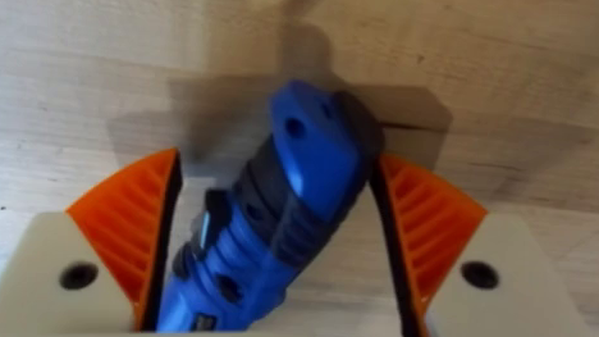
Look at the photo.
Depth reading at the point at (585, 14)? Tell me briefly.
Maybe 15.1 cm.
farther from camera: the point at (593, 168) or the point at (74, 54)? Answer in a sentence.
That would be the point at (593, 168).
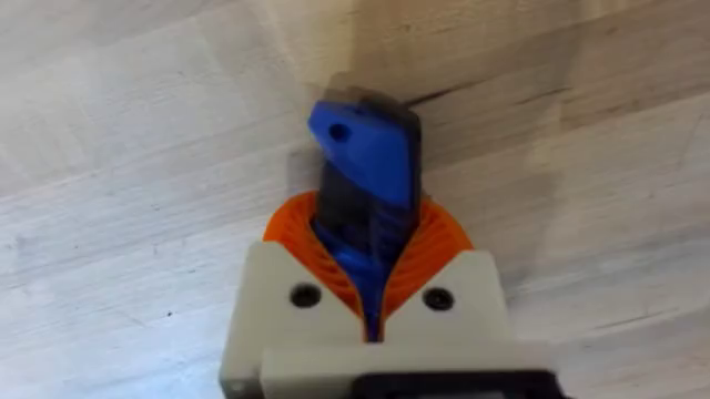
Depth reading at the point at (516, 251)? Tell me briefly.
Maybe 20.2 cm.
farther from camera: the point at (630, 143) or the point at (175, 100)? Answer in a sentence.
That would be the point at (630, 143).
